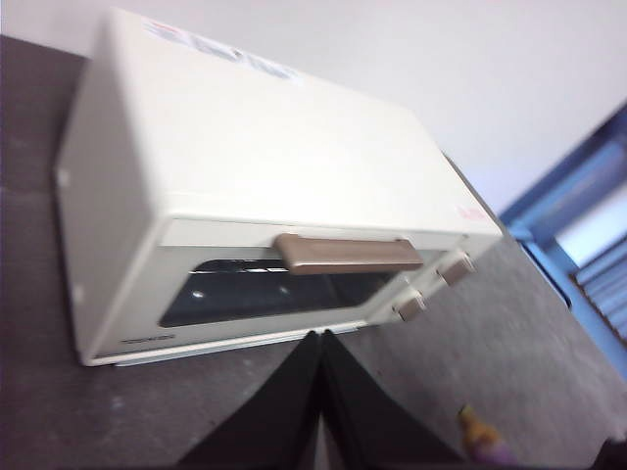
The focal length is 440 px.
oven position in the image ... (275, 166)
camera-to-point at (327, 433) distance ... 0.11 m
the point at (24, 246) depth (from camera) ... 0.40 m
